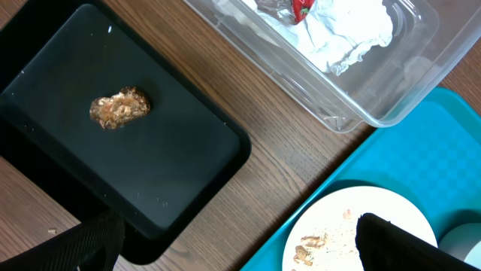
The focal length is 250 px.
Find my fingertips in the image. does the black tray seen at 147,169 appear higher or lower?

Higher.

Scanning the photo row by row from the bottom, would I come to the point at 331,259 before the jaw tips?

Yes.

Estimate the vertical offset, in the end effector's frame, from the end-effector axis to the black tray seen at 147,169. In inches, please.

Down 4 inches.

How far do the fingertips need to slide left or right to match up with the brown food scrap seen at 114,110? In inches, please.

Left 6 inches.

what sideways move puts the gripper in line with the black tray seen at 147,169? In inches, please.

Left 4 inches.

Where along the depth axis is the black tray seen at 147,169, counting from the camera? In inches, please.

12 inches.

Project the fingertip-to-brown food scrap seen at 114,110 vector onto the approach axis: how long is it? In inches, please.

7 inches.

